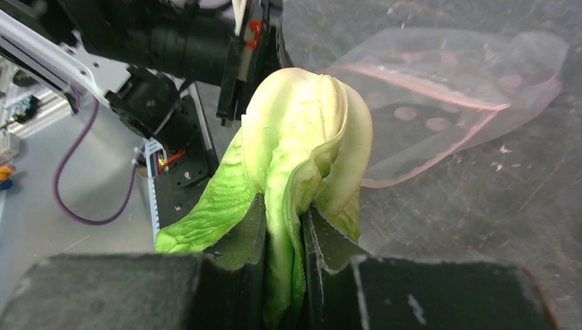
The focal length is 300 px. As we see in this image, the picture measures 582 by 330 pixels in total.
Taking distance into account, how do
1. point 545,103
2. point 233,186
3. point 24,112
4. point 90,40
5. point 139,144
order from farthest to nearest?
point 24,112
point 139,144
point 545,103
point 90,40
point 233,186

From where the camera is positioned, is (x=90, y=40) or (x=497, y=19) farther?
(x=497, y=19)

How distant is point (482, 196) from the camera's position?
340mm

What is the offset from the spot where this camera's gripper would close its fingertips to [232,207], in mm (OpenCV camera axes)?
(-29, 5, 8)

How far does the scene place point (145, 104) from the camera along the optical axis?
40.4 centimetres

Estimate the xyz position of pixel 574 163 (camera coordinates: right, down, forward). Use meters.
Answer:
(0.316, -0.002, 0.327)

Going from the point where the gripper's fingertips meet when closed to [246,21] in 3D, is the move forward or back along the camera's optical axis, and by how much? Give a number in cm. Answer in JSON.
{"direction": "forward", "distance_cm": 5.3}

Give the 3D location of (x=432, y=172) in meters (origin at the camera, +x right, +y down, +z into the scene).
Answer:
(0.179, 0.009, 0.370)

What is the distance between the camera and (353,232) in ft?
0.50

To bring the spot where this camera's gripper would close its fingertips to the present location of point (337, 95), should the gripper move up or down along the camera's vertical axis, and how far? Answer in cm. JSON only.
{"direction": "up", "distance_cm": 5.1}

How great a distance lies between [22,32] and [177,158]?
24.6cm

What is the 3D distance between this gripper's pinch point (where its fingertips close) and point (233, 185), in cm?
3.3

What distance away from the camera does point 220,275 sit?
4.1 centimetres

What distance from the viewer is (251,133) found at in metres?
0.15

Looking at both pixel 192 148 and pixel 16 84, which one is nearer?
pixel 192 148

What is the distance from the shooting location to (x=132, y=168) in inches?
21.12

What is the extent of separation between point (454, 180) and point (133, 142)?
1.805ft

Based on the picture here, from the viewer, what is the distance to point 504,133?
14.34 inches

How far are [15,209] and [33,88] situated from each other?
38.8 centimetres

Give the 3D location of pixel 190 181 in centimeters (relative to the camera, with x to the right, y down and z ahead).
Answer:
(-15.8, 2.5, 47.4)

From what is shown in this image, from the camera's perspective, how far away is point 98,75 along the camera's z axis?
14.87 inches

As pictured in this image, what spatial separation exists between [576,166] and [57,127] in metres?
0.92

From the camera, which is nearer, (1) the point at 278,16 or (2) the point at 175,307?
(2) the point at 175,307

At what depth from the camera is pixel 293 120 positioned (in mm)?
141

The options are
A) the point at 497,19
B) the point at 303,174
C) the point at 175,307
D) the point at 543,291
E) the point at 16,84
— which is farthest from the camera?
the point at 16,84

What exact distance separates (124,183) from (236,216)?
0.46 m

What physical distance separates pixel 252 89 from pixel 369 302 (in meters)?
0.23
